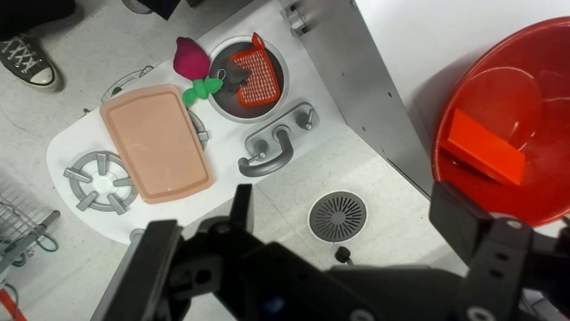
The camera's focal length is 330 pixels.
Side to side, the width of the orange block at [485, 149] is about 3 cm.
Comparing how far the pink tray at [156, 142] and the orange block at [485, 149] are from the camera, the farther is the pink tray.
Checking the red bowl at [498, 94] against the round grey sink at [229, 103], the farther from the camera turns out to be the round grey sink.
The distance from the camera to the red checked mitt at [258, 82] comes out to 64 cm.
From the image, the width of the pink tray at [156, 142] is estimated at 15 cm.
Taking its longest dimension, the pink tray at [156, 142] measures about 23 cm.
